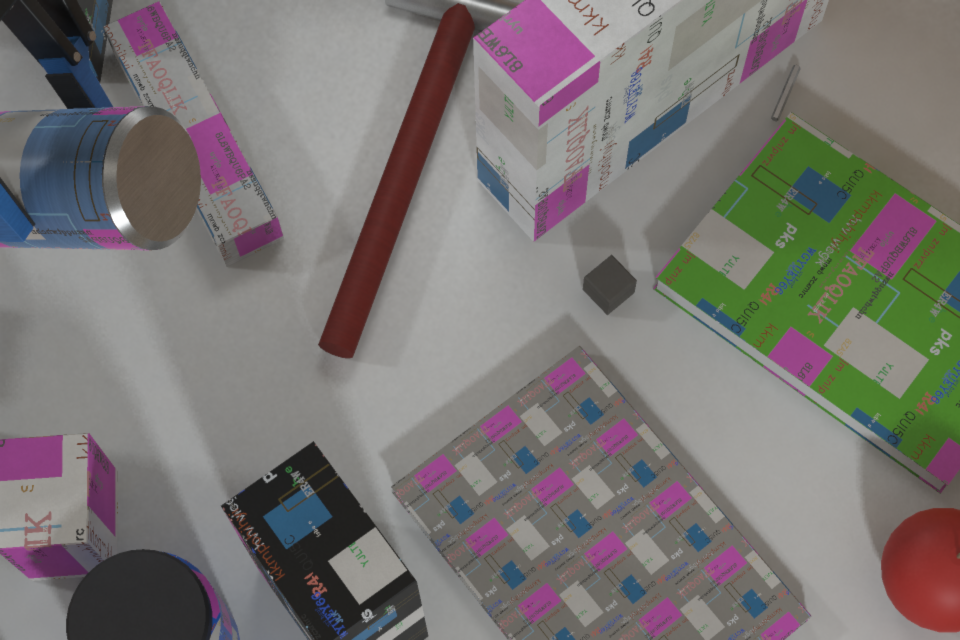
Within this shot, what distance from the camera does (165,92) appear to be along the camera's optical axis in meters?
1.185

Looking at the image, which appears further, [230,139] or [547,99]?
[230,139]

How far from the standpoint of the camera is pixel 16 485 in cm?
103.7

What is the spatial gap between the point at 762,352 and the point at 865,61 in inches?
9.64

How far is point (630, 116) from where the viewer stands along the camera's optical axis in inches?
44.09

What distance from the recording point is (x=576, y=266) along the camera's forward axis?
1.176m

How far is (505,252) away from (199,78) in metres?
0.242

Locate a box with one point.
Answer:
(220,154)

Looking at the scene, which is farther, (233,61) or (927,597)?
(233,61)

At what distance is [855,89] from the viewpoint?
1.222 m

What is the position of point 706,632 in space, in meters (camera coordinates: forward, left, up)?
(1.071, -0.140, -0.193)

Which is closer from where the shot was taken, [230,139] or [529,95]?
[529,95]

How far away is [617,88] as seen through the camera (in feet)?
3.491

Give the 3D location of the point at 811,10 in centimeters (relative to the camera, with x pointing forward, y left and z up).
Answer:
(120.7, -23.1, 21.6)

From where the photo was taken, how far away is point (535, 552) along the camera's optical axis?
109.0cm

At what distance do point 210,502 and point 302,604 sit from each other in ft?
0.676

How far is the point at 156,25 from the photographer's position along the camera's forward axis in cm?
120.4

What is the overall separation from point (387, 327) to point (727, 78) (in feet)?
0.957
